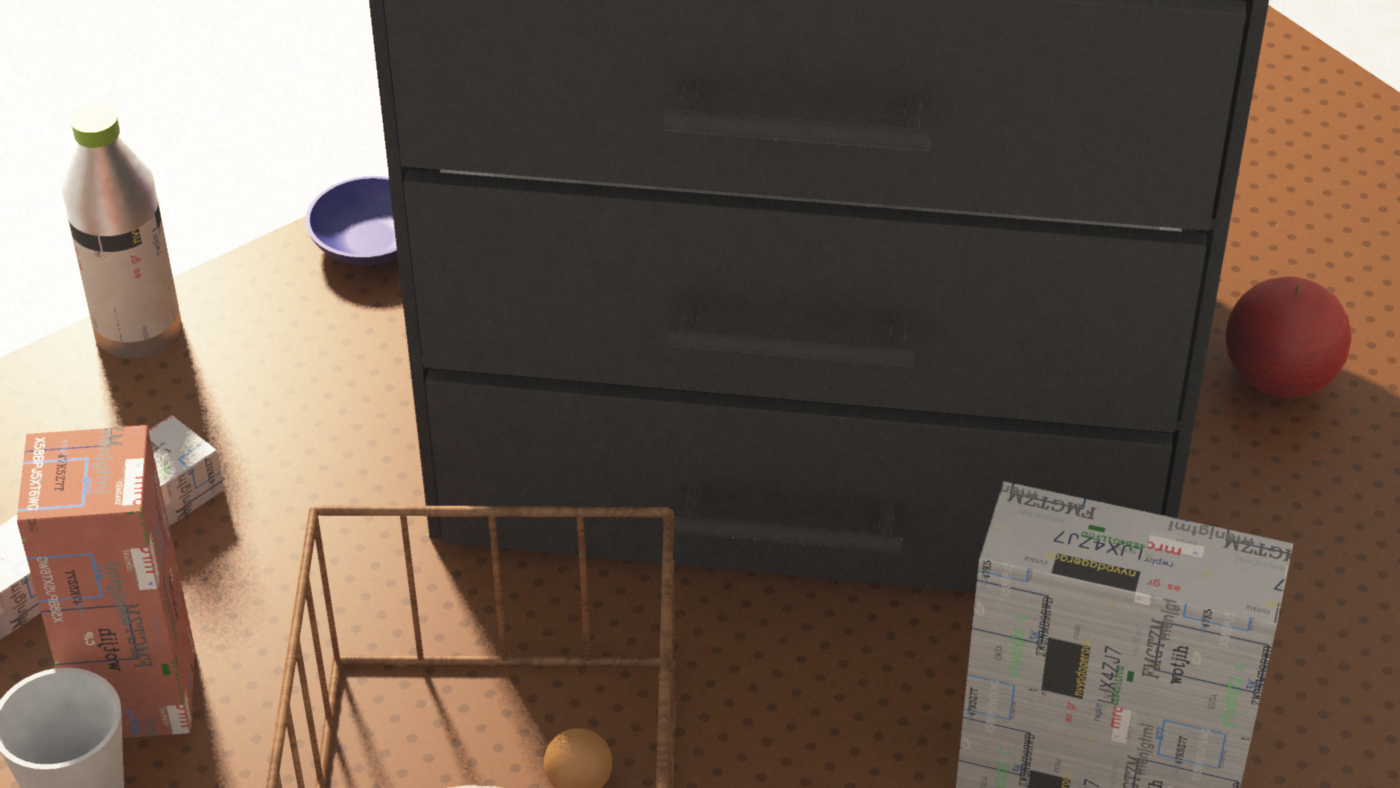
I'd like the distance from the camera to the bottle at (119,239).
Relative to the camera, the bottle at (119,239) sits at a depth of 1.76m.
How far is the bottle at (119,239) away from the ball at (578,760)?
The estimated distance from the ball at (578,760) to the bottle at (119,239) is 0.49m.
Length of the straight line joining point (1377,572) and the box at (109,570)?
The vector from point (1377,572) to the box at (109,570) has a length of 0.78m.
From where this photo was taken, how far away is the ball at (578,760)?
The ball at (578,760) has a depth from the camera of 1.55m.
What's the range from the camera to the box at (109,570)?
The camera's distance to the box at (109,570) comes out to 1.50m.
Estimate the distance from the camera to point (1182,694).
Looking through the camera, point (1182,694) is about 1.45m away.
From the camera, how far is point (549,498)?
Point (549,498) appears at a camera distance of 1.66m.
